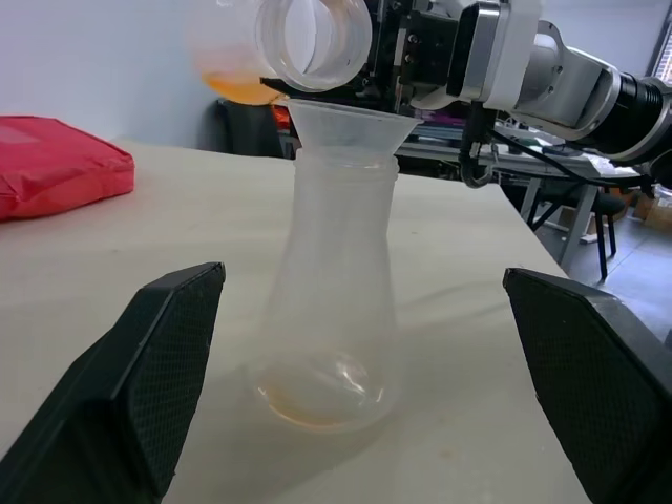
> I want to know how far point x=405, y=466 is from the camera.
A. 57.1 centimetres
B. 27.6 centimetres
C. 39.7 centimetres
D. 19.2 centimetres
D
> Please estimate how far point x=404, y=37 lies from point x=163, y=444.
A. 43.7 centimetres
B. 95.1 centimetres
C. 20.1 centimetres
C
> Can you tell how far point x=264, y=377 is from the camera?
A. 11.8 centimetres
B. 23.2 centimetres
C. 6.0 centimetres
B
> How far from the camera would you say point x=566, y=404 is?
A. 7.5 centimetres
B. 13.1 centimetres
A
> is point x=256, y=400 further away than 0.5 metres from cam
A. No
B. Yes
A
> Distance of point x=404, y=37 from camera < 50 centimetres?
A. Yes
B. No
A
